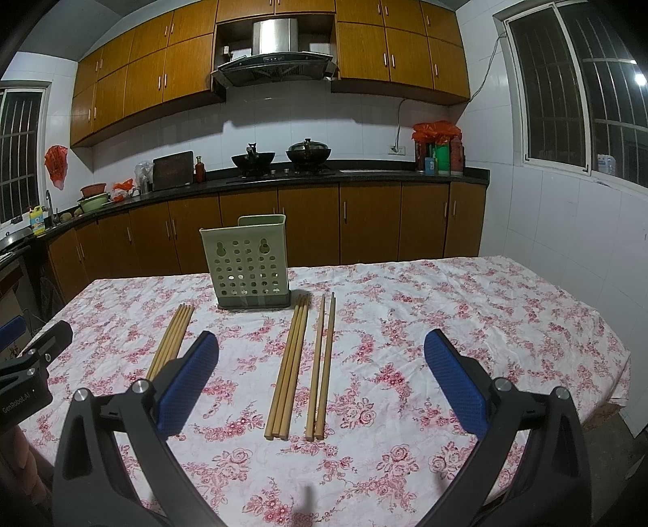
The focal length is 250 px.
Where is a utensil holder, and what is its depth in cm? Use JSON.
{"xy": [246, 257], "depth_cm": 37.1}
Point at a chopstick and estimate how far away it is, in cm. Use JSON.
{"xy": [331, 310], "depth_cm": 39.7}
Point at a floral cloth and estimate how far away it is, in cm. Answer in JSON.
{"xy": [395, 445], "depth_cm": 17.9}
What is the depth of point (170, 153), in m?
1.755
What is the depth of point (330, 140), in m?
1.883
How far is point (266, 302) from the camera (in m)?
0.408
